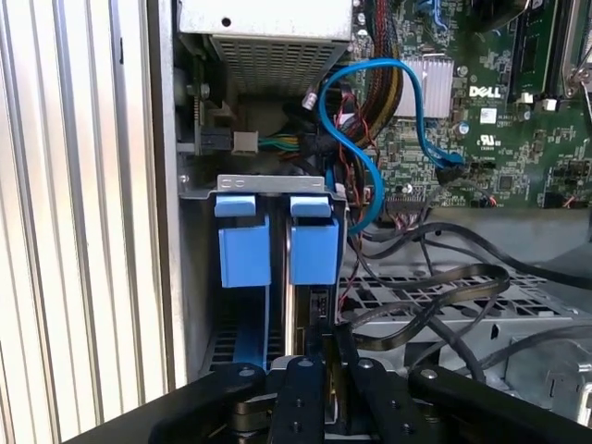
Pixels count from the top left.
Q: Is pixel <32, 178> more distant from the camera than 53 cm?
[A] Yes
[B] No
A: [B]
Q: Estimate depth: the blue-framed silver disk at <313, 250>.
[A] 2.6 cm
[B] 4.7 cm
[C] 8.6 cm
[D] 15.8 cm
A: [D]
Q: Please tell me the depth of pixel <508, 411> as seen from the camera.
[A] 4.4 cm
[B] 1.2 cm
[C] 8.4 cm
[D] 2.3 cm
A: [C]
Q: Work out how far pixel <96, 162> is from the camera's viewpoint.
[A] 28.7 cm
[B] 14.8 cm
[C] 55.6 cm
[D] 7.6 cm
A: [A]
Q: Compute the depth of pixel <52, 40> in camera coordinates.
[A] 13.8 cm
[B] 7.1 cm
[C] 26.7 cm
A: [C]
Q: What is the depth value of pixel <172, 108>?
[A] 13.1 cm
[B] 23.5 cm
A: [A]
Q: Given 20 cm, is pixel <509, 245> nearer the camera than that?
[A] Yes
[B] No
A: [B]
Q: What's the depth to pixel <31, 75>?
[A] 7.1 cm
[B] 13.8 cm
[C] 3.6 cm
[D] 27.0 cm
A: [D]
